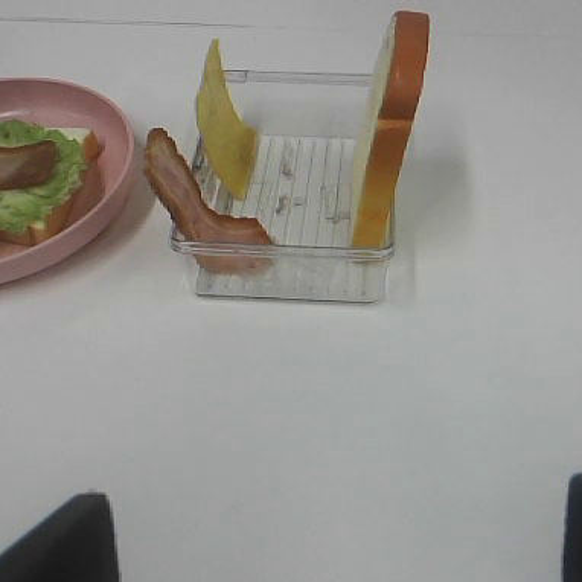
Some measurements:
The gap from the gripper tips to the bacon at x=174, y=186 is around 35.8 centimetres.
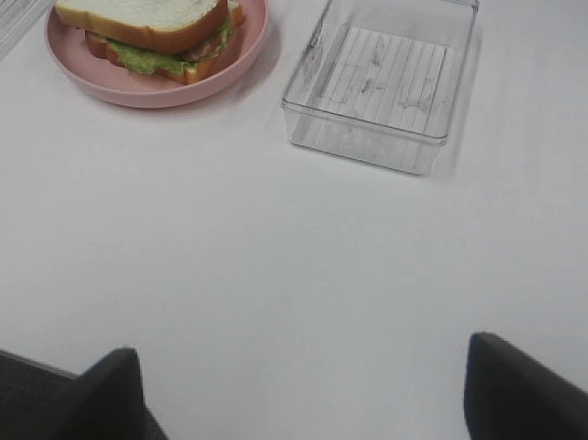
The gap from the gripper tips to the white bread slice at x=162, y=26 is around 40.7 centimetres.
